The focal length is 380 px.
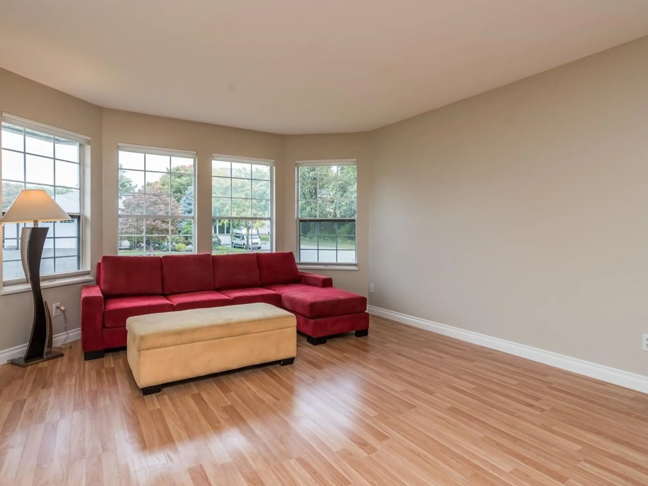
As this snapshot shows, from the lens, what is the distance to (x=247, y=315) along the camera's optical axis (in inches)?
129

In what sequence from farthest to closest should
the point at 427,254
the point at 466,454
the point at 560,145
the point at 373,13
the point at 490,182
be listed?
the point at 427,254
the point at 490,182
the point at 560,145
the point at 373,13
the point at 466,454

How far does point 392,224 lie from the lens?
514 cm

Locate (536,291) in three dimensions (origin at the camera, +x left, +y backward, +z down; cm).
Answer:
(-195, -353, 44)

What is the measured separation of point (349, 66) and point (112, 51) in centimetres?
192

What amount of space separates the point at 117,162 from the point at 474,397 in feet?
14.6

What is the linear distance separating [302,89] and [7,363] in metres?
3.70

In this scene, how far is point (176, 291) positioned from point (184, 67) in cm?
240

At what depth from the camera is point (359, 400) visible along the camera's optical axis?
273 cm

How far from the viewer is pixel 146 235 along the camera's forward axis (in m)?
4.79

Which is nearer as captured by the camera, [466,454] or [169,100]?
[466,454]

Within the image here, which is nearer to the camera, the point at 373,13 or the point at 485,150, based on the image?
the point at 373,13

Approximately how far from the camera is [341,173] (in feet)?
18.5

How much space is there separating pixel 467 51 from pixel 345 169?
2.80 metres

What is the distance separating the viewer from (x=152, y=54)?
9.99 feet

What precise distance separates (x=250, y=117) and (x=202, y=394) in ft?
11.0

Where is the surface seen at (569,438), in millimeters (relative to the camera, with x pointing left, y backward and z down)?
(-1425, -2245, 1134)

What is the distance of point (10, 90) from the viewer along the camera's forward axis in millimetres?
3398

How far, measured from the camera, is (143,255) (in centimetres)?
481

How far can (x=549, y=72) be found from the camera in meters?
3.36

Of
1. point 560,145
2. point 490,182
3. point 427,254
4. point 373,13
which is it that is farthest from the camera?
point 427,254

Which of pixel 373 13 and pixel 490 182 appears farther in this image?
pixel 490 182

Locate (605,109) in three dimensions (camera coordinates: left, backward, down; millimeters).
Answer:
(-2232, -3024, -1059)
